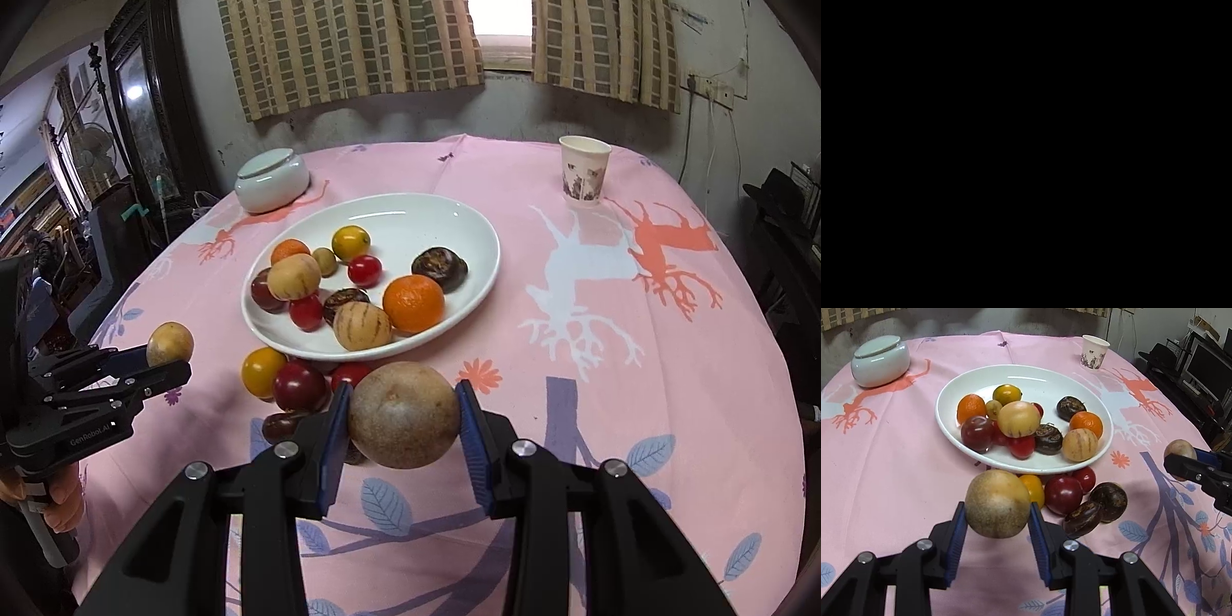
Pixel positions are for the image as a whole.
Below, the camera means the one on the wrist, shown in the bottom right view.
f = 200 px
Operator: Find the distance between the white oval plate located at (x=1029, y=377) and the camera. Give it in inches. No need to be exact.
Robot: 14 inches.
Operator: Find the distance between the paper cup located at (x=1093, y=352) and the camera. Give it in inches. No need to be exact.
Robot: 16 inches.
Operator: Find the distance between the pink tablecloth located at (x=871, y=476) and the camera. Give it in inches. No need to be exact.
Robot: 8 inches.
Operator: Find the distance between the round tan-brown fruit located at (x=997, y=504) and the camera. Give it in inches. No need to be exact.
Robot: 4 inches.
Operator: Find the distance between the lidded pale ceramic jar located at (x=880, y=361) and the camera. Give it in inches. No need to be exact.
Robot: 13 inches.
